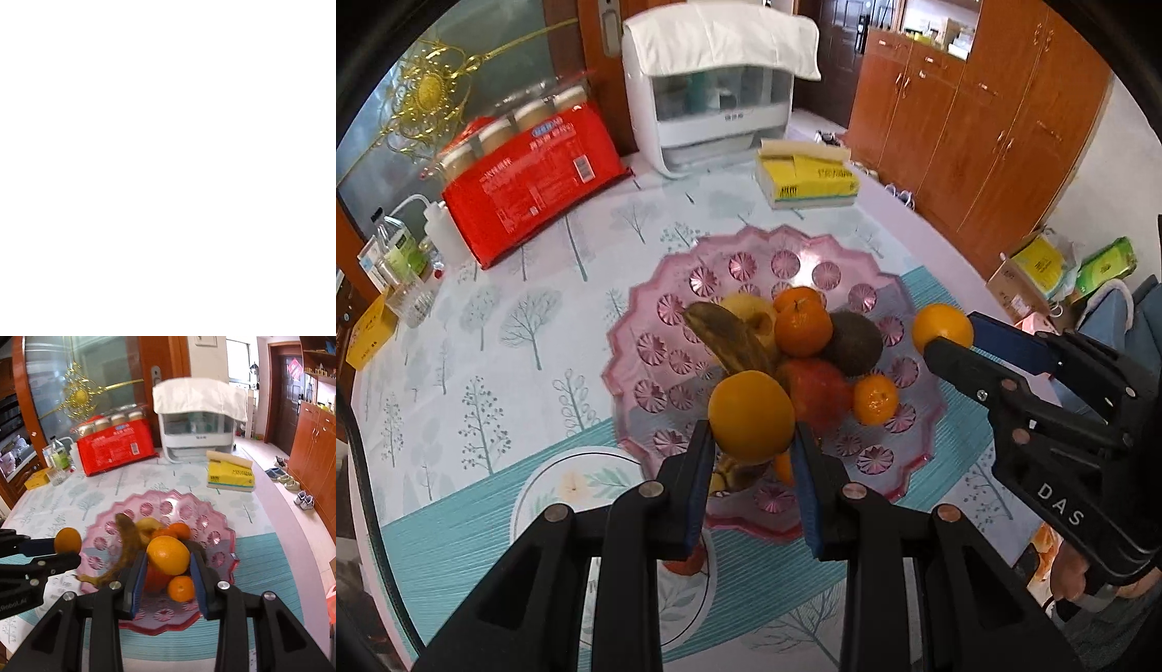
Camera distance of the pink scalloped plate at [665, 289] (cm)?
27.6
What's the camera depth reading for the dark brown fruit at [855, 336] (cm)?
24.6
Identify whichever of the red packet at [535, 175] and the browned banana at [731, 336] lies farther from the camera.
red packet
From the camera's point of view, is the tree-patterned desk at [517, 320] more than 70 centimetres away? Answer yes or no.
no
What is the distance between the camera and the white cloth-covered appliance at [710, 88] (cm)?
34.4
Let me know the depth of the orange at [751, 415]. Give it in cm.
10.6
